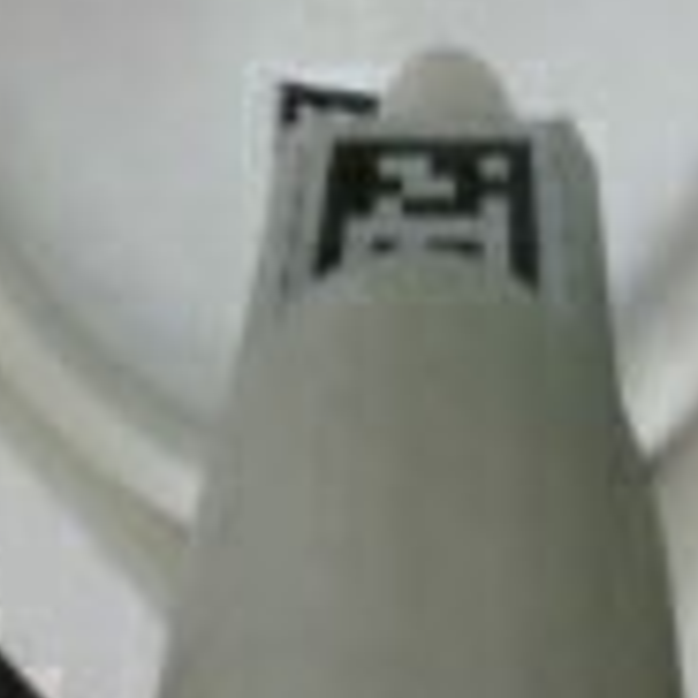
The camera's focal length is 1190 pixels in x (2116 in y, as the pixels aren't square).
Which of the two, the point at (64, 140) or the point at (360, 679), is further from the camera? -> The point at (64, 140).
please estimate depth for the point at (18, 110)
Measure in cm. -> 21.7 cm.
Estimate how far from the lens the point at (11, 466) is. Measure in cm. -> 20.8 cm.
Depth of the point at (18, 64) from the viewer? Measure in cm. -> 21.6 cm.
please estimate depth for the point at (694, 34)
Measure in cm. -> 21.6 cm.
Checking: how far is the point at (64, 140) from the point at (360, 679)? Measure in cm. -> 16.0 cm.
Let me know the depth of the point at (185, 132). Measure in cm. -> 21.9 cm.
